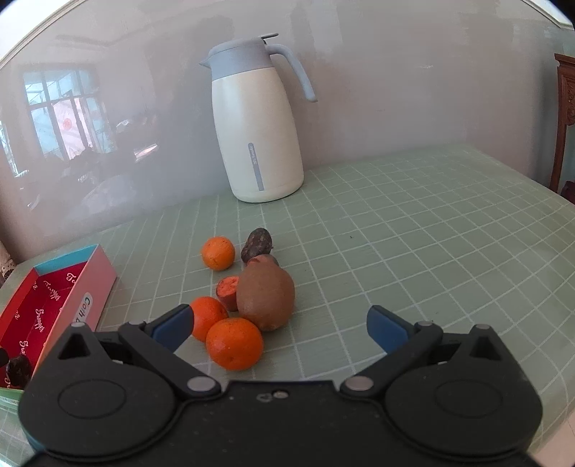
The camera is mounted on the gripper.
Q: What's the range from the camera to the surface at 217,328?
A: 18.6 cm
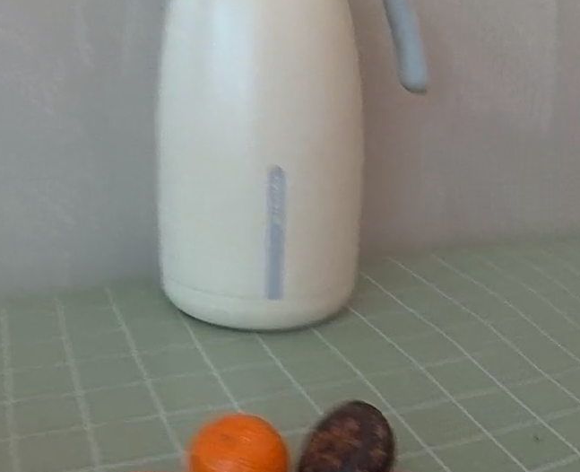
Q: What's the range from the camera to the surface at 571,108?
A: 61.8 cm
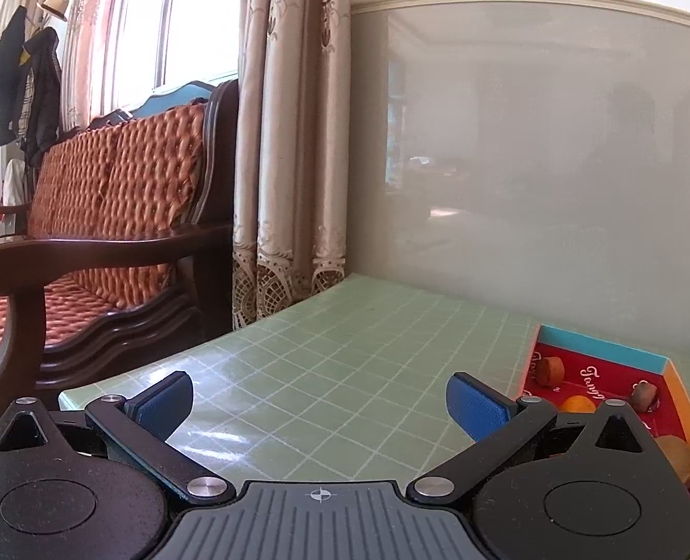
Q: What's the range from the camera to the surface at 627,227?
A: 48.7 cm
